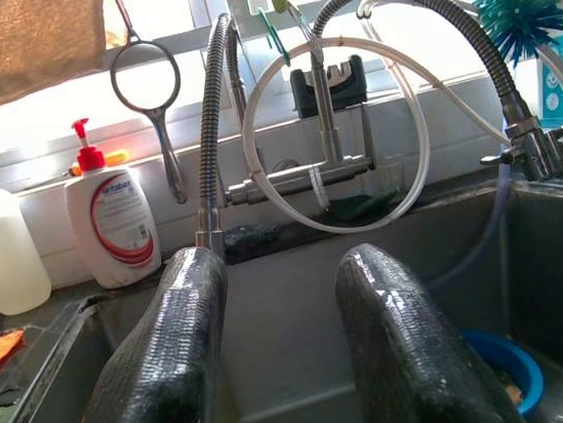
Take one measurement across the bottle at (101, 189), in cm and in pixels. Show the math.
Real size ~ 19.2 cm
Endpoints: (80, 120), (130, 283)
Size in the image = sqrt((130 - 80)**2 + (283 - 120)**2) = 170 px
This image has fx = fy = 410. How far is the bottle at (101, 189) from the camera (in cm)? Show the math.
Distance from the camera = focal length * real size / size in the image = 410 * 19.2 / 170 = 46.3 cm
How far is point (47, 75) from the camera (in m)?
0.476
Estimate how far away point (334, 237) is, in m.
0.497
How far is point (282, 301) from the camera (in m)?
0.510
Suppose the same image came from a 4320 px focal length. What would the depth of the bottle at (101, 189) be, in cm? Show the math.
Distance from the camera = focal length * real size / size in the image = 4320 * 19.2 / 170 = 487.9 cm
